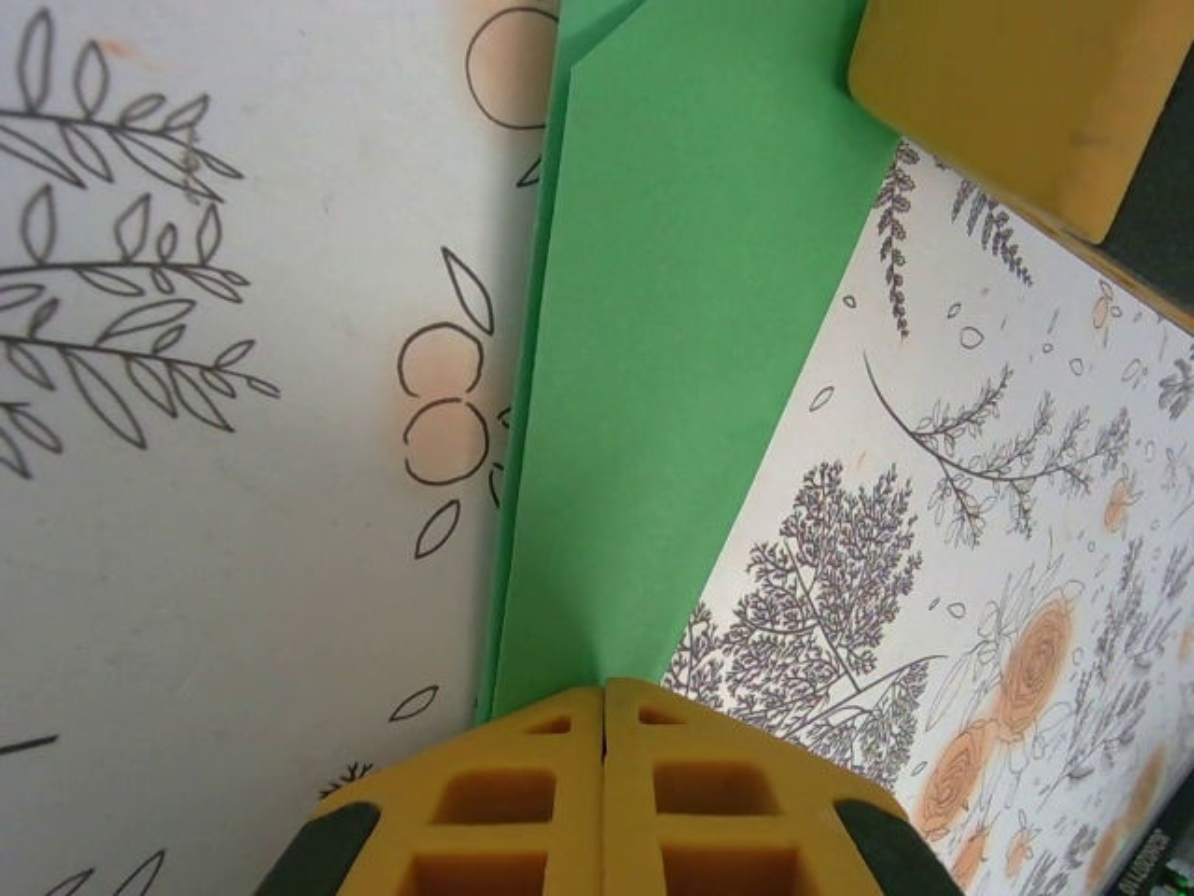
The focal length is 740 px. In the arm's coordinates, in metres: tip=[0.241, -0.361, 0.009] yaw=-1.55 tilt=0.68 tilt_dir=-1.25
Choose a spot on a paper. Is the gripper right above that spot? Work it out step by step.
Paper: pixel (691, 336)
Going straight down, the gripper lands at: (592, 712)
Offset right in the picture ≈ 0.014 m
Offset up in the picture ≈ 0.048 m
Picture right, in the arm's axes = (cos(yaw), sin(yaw)) = (cos(-1.55), sin(-1.55)) = (0.021, -1.000)
Picture up, in the arm's axes = (-sin(yaw), cos(yaw)) = (1.000, 0.021)
Move = offset right · picture right + offset up · picture up = 0.014 · (0.021, -1.000) + 0.048 · (1.000, 0.021) = (0.048, -0.013) m
Target = tip + move = (0.241, -0.361) + (0.048, -0.013) = (0.289, -0.374) m
Distance to move = √(0.048² + (-0.013)²) = 0.050 m
Lined up (within 0.02 m)? 0.050 ≥ 0.02, so no
